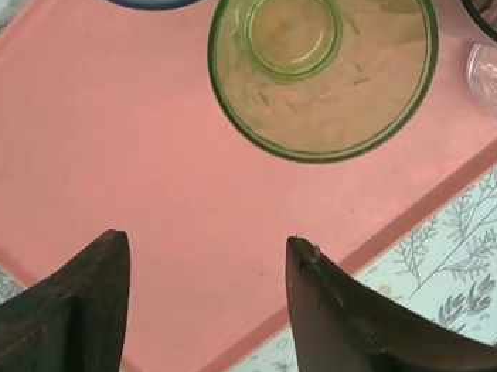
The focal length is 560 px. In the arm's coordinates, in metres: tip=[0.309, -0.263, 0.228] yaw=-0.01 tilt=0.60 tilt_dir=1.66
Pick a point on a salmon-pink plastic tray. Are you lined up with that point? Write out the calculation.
Salmon-pink plastic tray: at (85, 128)
Where the gripper would land if lowered vertically: (232, 115)
Error right in the picture ≈ -0.096 m
Error up in the picture ≈ -0.008 m
Picture right, in the arm's axes = (cos(yaw), sin(yaw)) = (cos(-0.01), sin(-0.01)) = (1.000, -0.010)
Picture up, in the arm's axes = (-sin(yaw), cos(yaw)) = (0.010, 1.000)
Move = error right · picture right + error up · picture up = -0.096 · (1.000, -0.010) + (-0.008) · (0.010, 1.000) = (-0.096, -0.007) m
Goal = tip + move = (0.309, -0.263) + (-0.096, -0.007) = (0.213, -0.270) m
Length of the move = √((-0.096)² + (-0.007)²) = 0.096 m
Lined up (within 0.02 m)? 0.096 ≥ 0.02, so no
